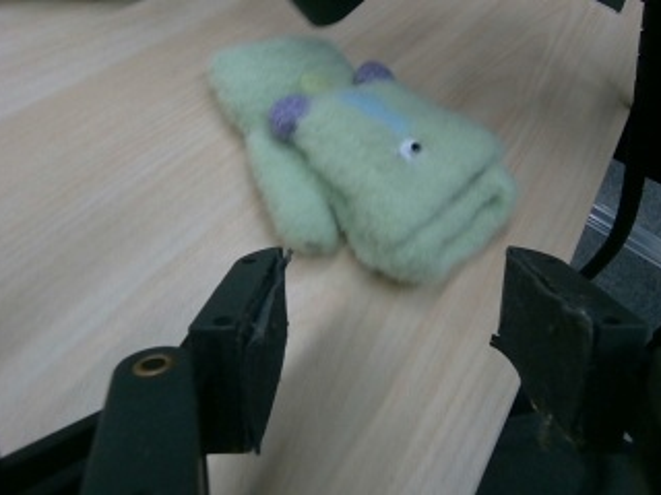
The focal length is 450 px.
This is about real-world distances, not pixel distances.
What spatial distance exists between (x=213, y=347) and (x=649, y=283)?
121.3cm

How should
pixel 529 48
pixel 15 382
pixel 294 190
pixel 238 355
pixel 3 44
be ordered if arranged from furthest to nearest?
pixel 529 48, pixel 3 44, pixel 294 190, pixel 15 382, pixel 238 355

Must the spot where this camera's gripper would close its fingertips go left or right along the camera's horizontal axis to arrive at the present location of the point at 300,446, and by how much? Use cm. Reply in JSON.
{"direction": "left", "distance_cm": 2.5}

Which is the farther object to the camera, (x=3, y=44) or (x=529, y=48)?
(x=529, y=48)

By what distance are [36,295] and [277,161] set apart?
0.080 metres

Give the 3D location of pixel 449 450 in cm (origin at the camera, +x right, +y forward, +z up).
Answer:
(3.4, 12.4, -5.8)

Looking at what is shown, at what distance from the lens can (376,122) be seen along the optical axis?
5.83 inches

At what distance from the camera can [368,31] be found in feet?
0.740

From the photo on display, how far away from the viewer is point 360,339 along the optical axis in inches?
5.42

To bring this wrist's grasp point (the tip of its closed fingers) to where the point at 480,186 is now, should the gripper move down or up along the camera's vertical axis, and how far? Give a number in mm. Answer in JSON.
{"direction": "up", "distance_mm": 29}

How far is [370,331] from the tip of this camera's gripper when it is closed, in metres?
0.033

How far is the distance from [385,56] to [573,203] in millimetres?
112

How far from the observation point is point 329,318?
0.139 m

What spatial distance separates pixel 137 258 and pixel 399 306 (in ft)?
0.272

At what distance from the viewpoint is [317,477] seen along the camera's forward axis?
11.6cm

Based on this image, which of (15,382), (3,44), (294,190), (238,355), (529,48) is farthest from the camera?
(529,48)

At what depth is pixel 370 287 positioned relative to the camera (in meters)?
0.148

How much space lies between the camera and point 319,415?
0.124 m

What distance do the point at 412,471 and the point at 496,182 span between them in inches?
3.98

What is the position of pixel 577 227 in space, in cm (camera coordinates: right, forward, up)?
(10.3, 17.9, 0.8)

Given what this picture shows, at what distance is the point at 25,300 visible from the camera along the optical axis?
0.419ft

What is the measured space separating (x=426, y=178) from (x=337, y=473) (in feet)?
0.293

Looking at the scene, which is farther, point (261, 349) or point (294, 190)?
point (294, 190)

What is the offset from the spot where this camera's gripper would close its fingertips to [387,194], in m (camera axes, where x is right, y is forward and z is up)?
(0.000, 0.022, 0.023)

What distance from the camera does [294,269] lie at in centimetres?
14.7

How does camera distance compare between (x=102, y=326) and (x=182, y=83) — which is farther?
(x=182, y=83)

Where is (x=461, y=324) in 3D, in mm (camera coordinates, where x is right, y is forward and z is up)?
(44, 146, -26)
